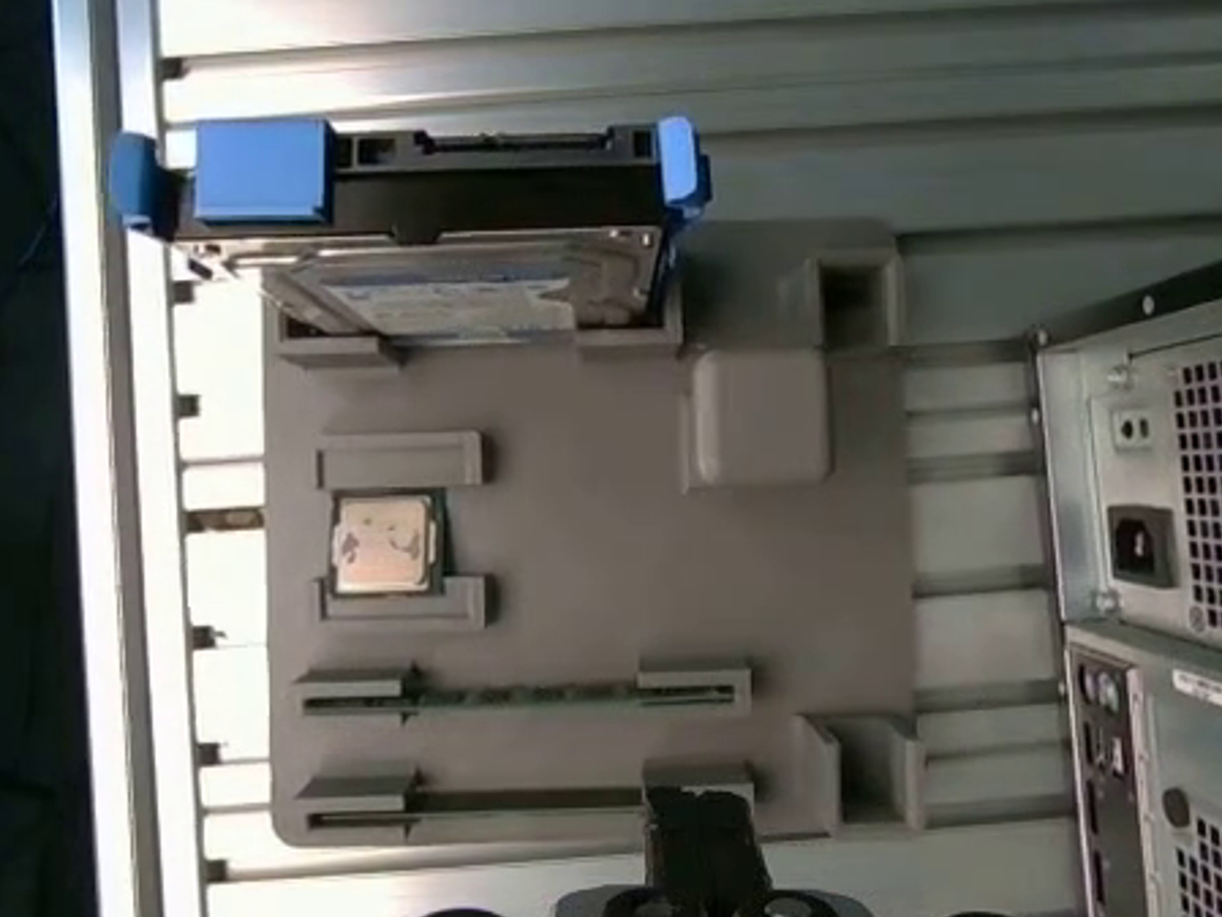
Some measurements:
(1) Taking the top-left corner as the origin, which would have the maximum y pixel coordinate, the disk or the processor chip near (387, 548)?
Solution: the processor chip
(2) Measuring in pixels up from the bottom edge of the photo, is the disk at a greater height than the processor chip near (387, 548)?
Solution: yes
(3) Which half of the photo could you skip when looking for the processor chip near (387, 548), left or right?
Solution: right
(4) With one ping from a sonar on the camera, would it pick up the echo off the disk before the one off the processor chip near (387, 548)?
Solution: yes
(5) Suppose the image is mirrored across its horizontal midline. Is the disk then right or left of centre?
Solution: left
